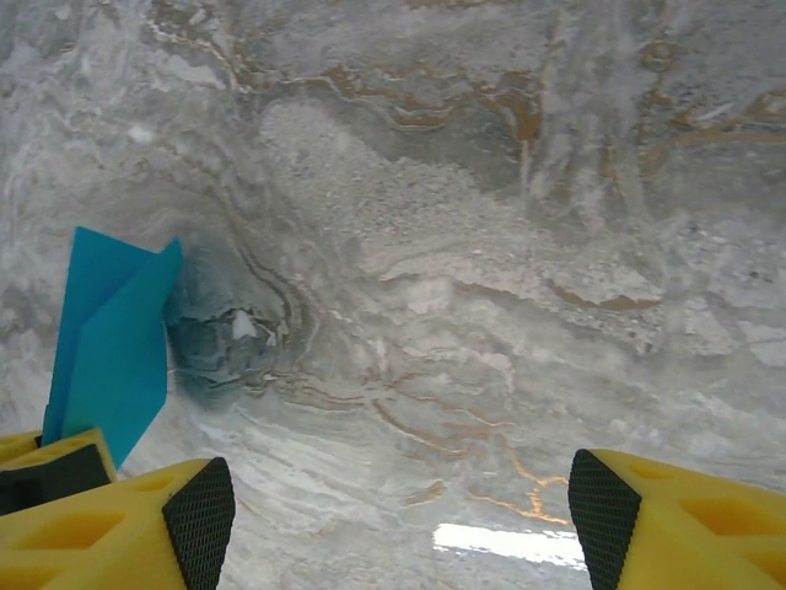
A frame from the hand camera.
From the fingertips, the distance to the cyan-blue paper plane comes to 9.2 inches.
